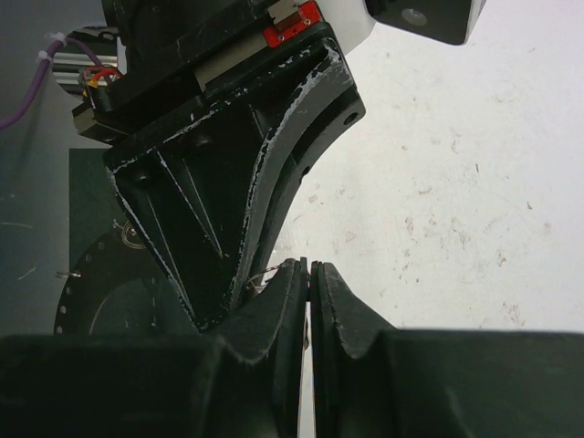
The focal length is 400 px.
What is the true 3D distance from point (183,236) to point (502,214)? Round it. approximately 47 cm
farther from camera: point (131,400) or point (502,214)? point (502,214)
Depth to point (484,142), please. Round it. approximately 53 cm
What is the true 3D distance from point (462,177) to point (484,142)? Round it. approximately 7 cm
